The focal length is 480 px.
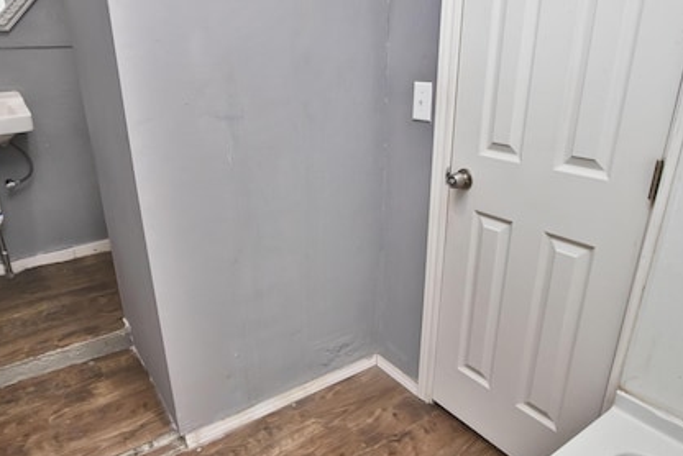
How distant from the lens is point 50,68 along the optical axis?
2827 millimetres

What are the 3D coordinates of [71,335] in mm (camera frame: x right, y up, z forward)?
(-1322, -528, 2288)

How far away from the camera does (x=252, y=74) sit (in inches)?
57.8

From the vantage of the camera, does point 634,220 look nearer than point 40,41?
Yes

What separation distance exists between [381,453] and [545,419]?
550mm

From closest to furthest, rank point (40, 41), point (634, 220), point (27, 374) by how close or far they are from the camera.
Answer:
1. point (634, 220)
2. point (27, 374)
3. point (40, 41)

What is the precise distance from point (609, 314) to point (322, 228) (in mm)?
958

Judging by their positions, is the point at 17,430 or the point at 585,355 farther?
the point at 17,430

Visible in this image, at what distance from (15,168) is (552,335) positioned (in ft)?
9.97

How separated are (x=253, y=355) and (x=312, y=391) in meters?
0.34

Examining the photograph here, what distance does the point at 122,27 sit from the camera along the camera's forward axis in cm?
124

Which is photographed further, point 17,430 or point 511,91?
point 17,430

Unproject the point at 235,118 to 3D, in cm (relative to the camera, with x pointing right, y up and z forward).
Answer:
(-33, 33, 148)

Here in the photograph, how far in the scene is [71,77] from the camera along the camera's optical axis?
290 centimetres

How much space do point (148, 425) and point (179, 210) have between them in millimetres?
873

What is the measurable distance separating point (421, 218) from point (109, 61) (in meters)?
1.11

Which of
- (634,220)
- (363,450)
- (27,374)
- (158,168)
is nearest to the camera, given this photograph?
(634,220)

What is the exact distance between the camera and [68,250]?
3141 mm

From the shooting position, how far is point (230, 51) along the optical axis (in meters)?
1.41

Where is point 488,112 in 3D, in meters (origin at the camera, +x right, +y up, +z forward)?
(0.42, 0.33, 1.42)

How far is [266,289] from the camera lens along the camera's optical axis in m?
1.72

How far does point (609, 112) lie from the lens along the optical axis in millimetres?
1155

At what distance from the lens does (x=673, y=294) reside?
1101 millimetres
